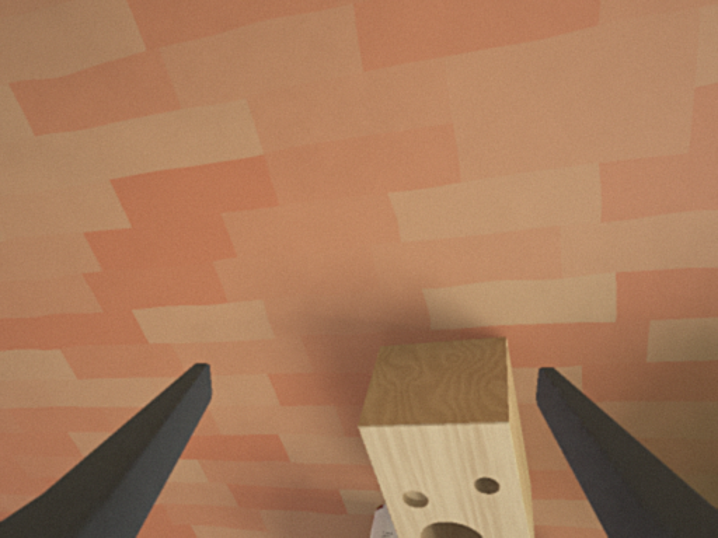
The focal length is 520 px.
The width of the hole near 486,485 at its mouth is 10 mm.
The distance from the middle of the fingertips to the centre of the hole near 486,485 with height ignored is 87 mm.
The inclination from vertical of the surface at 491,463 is 90°.
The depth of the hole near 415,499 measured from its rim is 4 mm.
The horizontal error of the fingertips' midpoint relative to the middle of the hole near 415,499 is 95 mm.
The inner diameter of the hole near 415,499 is 11 mm.
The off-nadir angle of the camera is 33°.
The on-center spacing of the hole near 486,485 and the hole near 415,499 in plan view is 30 mm.
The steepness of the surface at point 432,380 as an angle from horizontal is 90°.
